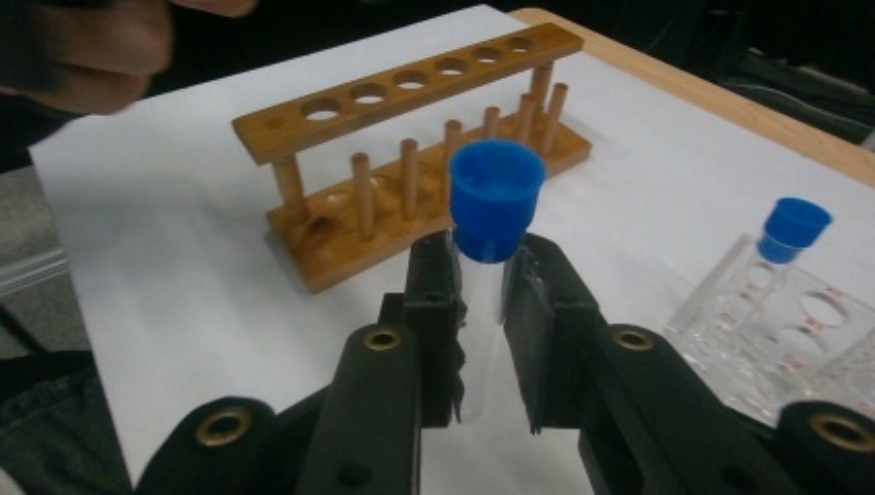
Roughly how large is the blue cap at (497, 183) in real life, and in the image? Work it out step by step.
Real size ~ 1.9 cm
Endpoints: (497, 141), (497, 260)
Size in pixels = 260 - 141 = 119 px
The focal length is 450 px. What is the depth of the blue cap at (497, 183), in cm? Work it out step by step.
Depth = focal length * real size / size in pixels = 450 * 1.9 / 119 = 7.2 cm
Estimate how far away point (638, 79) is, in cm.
45.4
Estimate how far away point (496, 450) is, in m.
0.21
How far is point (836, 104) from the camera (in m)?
1.62
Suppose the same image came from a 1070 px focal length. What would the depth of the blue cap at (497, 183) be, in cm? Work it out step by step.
Depth = focal length * real size / size in pixels = 1070 * 1.9 / 119 = 17.1 cm
